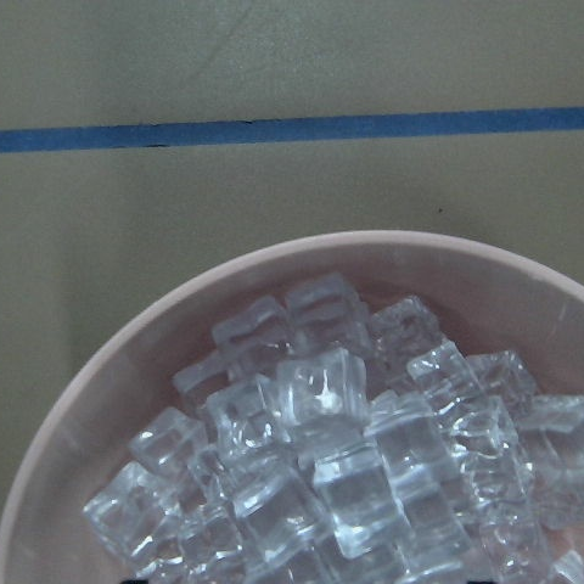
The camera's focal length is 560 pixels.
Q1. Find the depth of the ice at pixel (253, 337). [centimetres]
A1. 18.7

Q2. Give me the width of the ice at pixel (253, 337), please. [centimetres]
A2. 2.5

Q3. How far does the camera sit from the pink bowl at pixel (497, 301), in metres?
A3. 0.168

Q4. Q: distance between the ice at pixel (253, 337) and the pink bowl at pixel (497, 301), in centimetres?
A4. 7.6

